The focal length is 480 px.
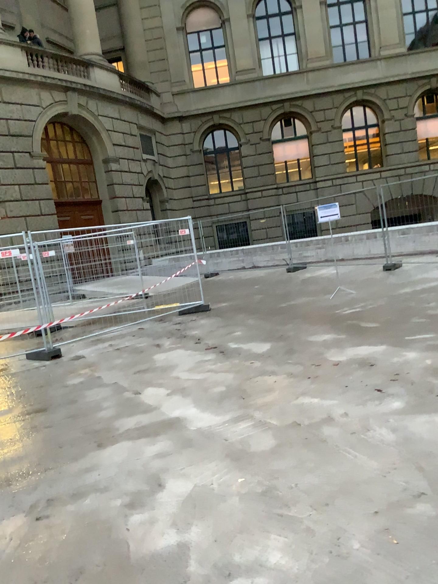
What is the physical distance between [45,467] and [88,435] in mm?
509

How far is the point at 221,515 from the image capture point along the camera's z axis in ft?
8.14

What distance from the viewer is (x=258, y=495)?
263 centimetres

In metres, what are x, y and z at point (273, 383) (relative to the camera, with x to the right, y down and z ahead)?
(0.52, 0.91, 4.53)

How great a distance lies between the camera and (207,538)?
231 cm

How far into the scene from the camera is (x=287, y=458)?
9.83ft

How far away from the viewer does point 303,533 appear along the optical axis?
2.22m

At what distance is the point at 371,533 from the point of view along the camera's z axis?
215 cm

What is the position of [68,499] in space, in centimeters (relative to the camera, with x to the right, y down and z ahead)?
(-90, 128, 290)

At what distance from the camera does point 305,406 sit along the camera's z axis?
383 cm

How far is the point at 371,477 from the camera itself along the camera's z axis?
2625mm

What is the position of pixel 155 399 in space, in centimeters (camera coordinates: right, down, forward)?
(-60, 108, 459)

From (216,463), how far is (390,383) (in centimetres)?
173

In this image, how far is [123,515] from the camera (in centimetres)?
261
